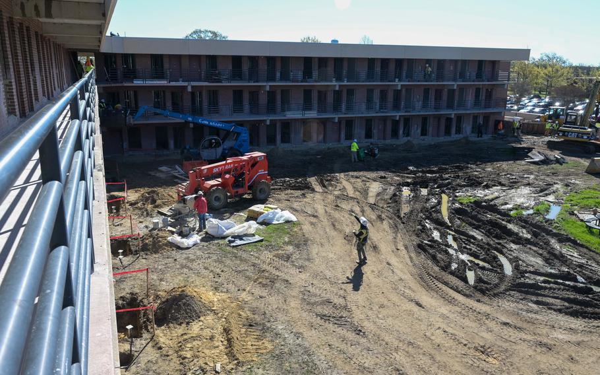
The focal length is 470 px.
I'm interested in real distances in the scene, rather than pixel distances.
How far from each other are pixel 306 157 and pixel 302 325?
81.7 ft

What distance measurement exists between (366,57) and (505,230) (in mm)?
23872

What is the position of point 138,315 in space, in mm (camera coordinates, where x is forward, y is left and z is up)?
(12758, 4397, -3480)

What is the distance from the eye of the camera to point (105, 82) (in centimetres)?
3266

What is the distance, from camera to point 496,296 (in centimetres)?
1460

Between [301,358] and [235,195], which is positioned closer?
[301,358]

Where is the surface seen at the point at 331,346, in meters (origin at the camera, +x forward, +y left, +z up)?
(11.36, -0.78, -3.85)

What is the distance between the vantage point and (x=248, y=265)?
51.9 ft

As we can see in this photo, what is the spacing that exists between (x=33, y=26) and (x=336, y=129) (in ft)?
106

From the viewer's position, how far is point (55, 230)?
1653 millimetres

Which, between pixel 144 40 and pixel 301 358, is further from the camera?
pixel 144 40

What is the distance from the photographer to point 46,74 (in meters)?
14.1

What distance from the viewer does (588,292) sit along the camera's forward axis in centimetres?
1480

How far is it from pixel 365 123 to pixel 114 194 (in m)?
25.4

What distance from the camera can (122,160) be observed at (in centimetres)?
3253

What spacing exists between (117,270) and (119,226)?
445cm

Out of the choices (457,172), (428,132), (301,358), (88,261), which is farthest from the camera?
(428,132)

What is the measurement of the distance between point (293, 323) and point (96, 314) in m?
9.84

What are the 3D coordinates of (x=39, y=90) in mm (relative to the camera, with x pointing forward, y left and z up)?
(12148, 6772, 2526)

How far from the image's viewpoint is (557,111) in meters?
52.4

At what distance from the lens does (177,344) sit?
37.1ft

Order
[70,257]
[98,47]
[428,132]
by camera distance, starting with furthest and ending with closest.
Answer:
1. [428,132]
2. [98,47]
3. [70,257]
